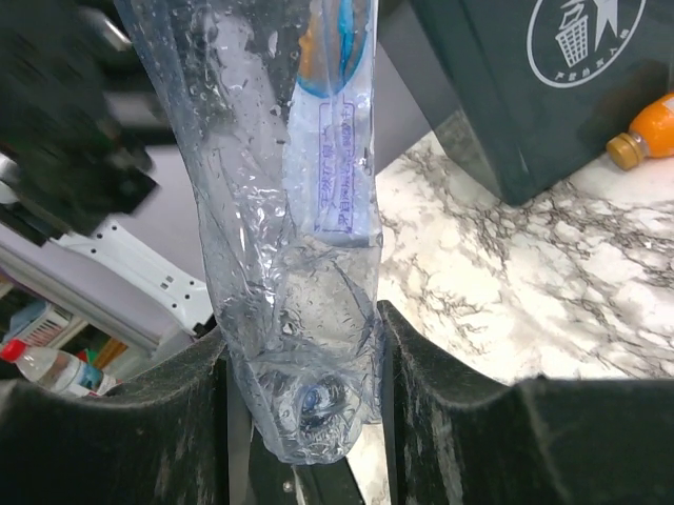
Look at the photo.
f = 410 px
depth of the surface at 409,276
58.9 cm
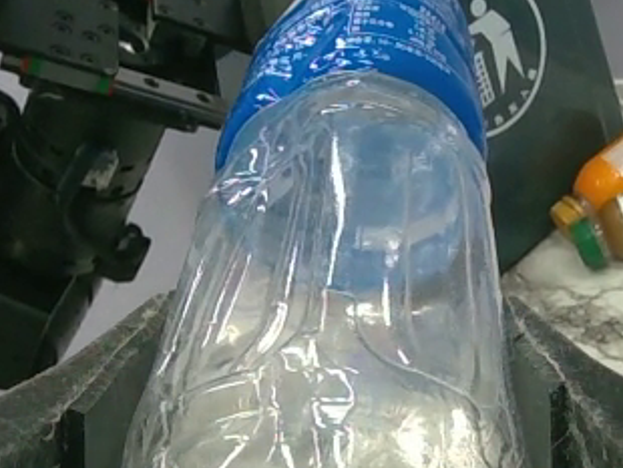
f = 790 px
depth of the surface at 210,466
9.3 cm
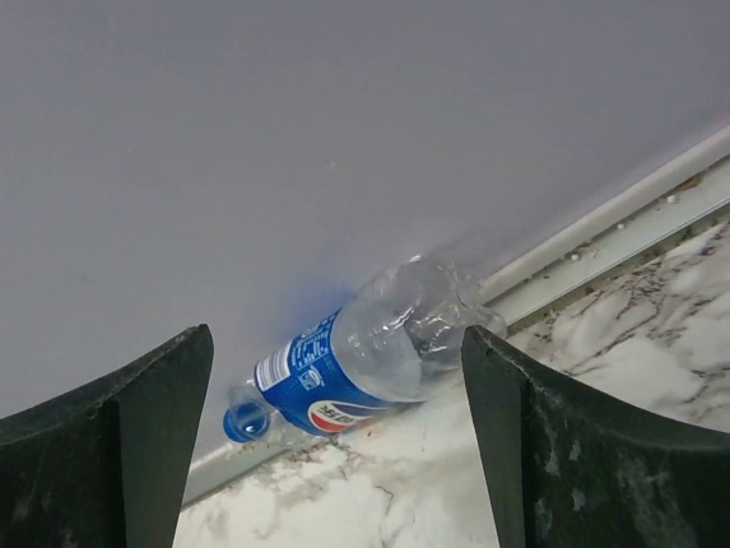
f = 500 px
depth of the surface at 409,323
22.4 cm
